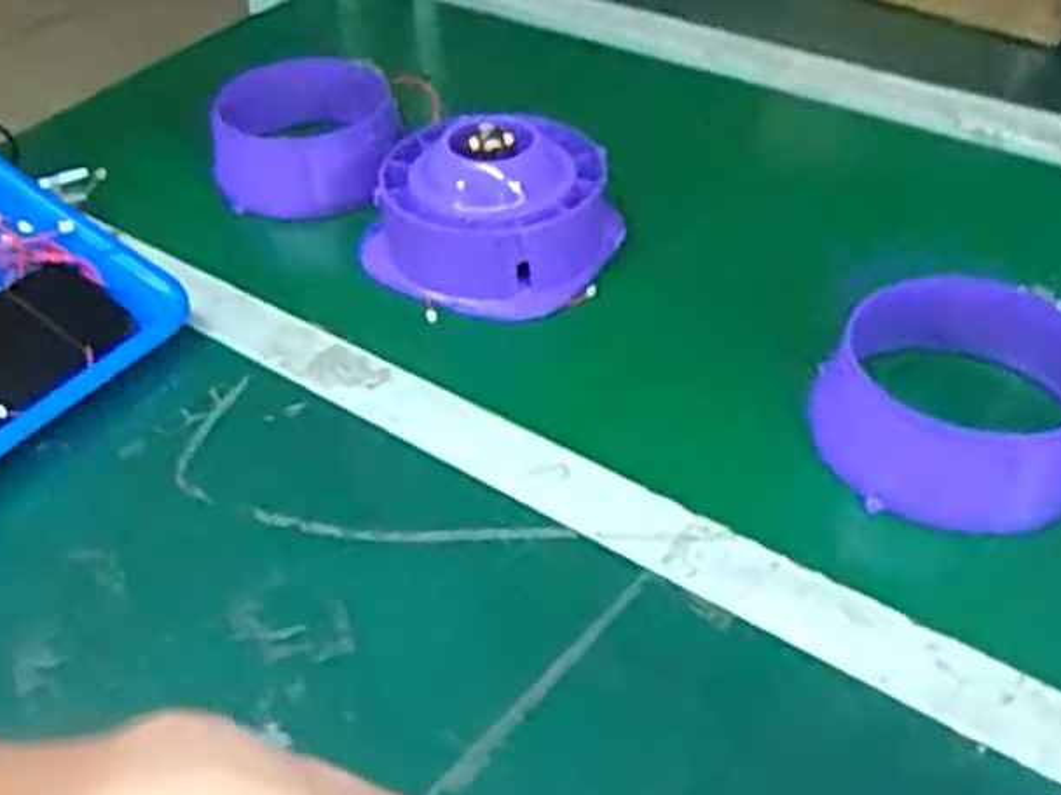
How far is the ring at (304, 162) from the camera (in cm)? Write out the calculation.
Edge pixels: (210, 130), (401, 130)
Real span ~ 12.6 cm
Span in pixels = 401 - 210 = 191 px
Focal length ~ 1150 px
Distance from the camera = focal length * real span / span in pixels = 1150 * 12.6 / 191 = 75.9 cm
